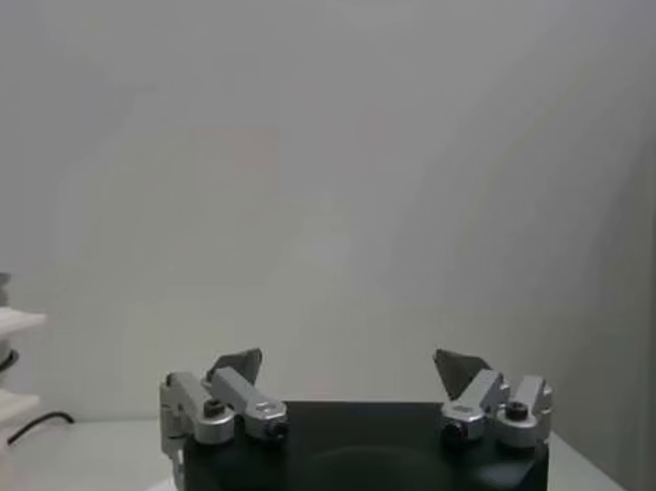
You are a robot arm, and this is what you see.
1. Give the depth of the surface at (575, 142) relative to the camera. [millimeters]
About 653 millimeters from the camera.
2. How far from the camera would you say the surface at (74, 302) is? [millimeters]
652 millimeters or so.
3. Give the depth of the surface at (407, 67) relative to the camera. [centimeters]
Roughly 65.1 centimeters from the viewpoint.
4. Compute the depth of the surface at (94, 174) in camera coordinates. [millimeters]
Looks like 652 millimeters.
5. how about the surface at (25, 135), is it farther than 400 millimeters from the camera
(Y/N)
Y
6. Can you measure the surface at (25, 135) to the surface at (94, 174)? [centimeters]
I'd say 11.2 centimeters.
